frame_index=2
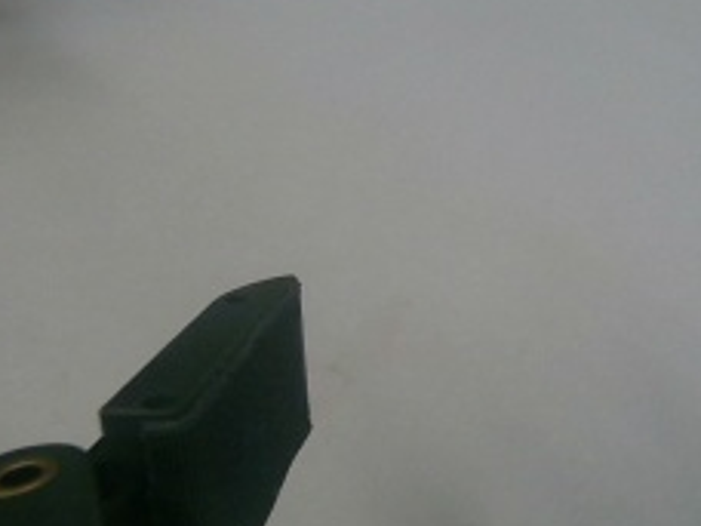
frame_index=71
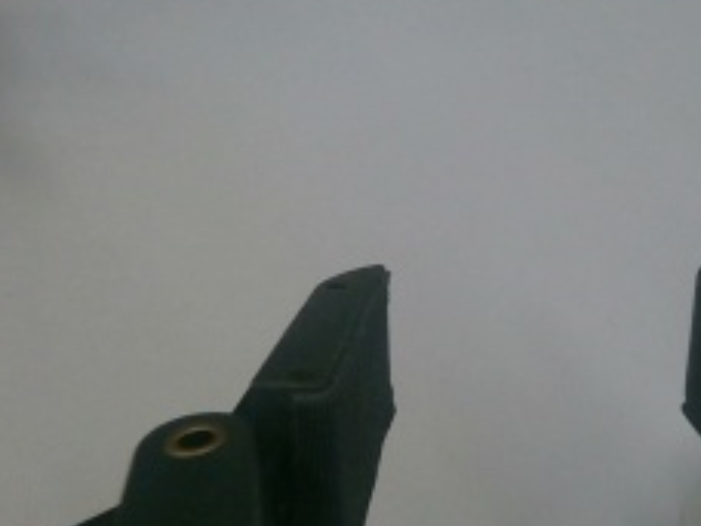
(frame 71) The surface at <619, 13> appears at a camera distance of 398 millimeters.
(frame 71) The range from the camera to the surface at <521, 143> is 330 millimeters.
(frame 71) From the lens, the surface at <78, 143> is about 366 millimeters away.
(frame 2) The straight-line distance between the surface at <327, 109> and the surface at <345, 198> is 61 millimeters.
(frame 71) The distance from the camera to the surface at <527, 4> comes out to 413 millimeters.
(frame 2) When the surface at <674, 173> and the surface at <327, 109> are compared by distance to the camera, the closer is the surface at <674, 173>.
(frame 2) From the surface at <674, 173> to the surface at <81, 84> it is 265 millimeters.
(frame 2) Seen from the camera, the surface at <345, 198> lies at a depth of 242 millimeters.
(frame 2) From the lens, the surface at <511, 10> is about 325 millimeters away.
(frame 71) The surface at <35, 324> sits 291 millimeters from the camera.
